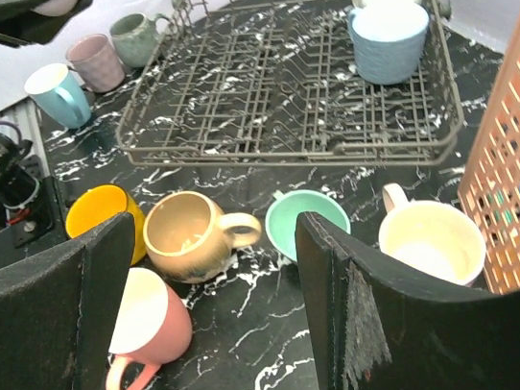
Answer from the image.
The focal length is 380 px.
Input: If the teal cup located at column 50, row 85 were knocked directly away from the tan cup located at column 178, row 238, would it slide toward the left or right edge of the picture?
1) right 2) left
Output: 2
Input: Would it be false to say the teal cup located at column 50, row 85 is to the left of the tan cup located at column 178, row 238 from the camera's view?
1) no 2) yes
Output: 1
